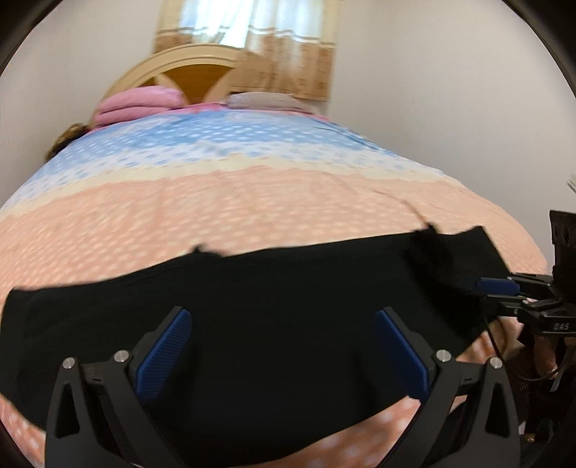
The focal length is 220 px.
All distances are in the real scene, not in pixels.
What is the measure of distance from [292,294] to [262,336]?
0.042m

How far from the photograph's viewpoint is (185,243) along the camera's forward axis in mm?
219

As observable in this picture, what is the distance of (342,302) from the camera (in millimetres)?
168

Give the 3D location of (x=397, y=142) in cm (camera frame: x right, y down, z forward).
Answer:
(96.4, -85.9, 150.2)

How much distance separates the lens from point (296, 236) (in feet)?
0.771

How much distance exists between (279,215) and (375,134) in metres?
1.973

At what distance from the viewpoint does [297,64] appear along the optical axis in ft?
4.446

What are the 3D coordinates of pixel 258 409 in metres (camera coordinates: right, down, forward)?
(-0.014, 0.101, 0.109)

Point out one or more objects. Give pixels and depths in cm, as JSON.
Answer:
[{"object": "folded pink blanket", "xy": [137, 101], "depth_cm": 91.0}, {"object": "pillow", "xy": [266, 101], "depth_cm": 130.8}, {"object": "peach dotted cover", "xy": [252, 209], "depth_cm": 27.5}]

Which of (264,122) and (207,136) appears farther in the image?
(264,122)

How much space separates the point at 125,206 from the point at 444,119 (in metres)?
1.717

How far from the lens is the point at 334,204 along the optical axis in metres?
0.307

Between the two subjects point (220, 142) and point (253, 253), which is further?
point (220, 142)

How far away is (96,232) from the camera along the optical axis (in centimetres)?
21.8

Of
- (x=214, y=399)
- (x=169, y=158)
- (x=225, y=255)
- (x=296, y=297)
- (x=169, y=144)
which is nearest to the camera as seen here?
(x=214, y=399)

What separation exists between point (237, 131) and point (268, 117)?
0.421 m

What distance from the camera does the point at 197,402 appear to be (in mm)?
105

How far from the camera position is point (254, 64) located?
126.1 centimetres
